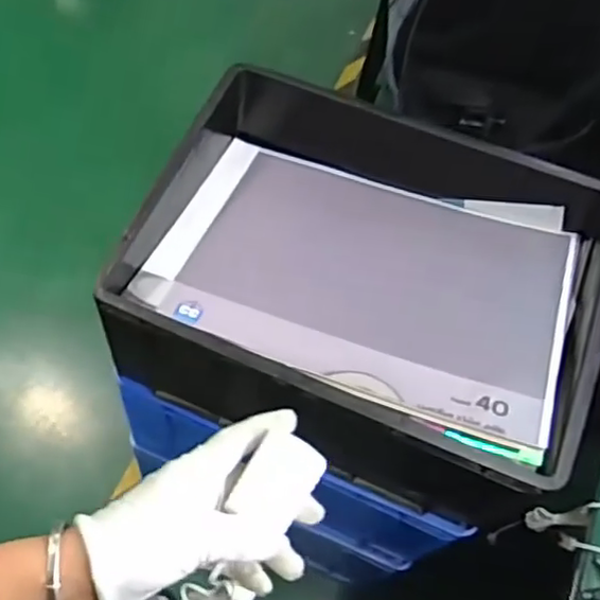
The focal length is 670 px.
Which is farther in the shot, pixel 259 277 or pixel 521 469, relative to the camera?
pixel 259 277

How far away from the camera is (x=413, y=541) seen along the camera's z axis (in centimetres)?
107.6

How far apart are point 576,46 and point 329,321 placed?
661 mm

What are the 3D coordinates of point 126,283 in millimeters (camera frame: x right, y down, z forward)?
(-211, -18, 789)

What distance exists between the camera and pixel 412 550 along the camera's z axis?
1.076 metres

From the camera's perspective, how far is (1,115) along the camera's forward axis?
7.859ft

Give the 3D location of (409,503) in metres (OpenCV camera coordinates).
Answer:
(0.138, 0.266, 0.879)

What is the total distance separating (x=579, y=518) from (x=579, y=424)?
107 millimetres

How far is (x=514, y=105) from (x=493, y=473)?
728mm

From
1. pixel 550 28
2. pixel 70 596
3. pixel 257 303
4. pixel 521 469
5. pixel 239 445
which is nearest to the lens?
pixel 70 596

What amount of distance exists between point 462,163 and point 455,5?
1.145 ft

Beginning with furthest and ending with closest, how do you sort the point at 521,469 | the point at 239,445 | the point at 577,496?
the point at 577,496 > the point at 521,469 > the point at 239,445

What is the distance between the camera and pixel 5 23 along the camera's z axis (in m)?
2.412

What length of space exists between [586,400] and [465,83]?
66.3 centimetres

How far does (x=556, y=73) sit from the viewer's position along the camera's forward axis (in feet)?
4.010

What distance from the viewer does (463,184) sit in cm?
97.7

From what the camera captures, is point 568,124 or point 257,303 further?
point 568,124

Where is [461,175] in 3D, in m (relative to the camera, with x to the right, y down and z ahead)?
(0.210, -0.163, 0.976)

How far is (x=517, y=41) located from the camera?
46.93 inches

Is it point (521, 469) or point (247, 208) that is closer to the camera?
point (521, 469)

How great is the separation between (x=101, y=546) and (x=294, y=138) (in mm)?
789

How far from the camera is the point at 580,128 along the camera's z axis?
49.48 inches

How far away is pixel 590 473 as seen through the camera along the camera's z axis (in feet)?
2.505
